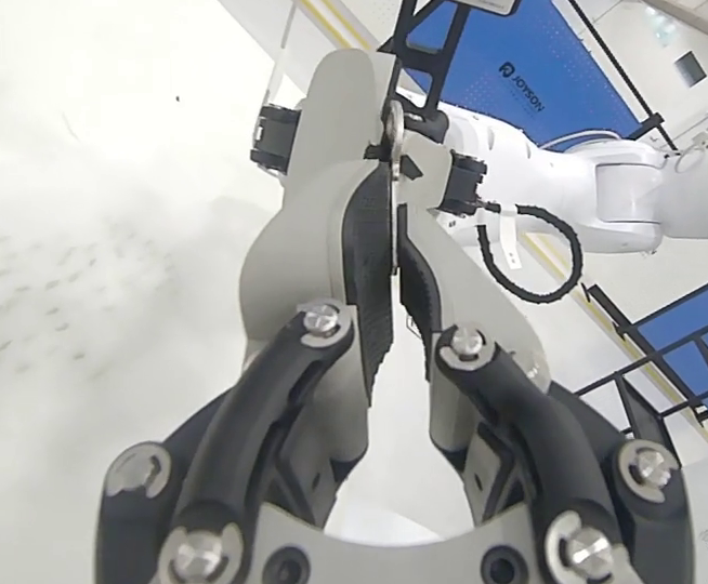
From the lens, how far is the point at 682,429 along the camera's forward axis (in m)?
4.38

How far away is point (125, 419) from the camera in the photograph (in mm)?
295

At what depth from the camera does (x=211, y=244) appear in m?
0.40

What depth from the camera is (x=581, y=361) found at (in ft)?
10.54

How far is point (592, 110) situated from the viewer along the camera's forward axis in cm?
299.0

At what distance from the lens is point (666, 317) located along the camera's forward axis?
408.1 centimetres

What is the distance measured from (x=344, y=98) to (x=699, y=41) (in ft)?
24.79

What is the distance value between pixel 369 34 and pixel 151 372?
10.289 ft

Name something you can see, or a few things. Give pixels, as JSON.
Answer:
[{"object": "small metal key", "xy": [392, 117]}]

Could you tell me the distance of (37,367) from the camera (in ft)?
0.89

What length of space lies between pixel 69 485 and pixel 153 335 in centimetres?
9.3

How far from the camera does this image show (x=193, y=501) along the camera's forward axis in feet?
0.23

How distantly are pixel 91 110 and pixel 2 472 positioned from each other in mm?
250

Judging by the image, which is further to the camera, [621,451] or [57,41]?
[57,41]

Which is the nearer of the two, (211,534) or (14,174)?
(211,534)

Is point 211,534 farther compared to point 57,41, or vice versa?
point 57,41

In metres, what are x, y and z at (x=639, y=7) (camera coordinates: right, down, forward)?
(3.656, -3.636, 5.829)

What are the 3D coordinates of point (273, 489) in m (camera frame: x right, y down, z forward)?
(-0.011, 0.027, 0.077)
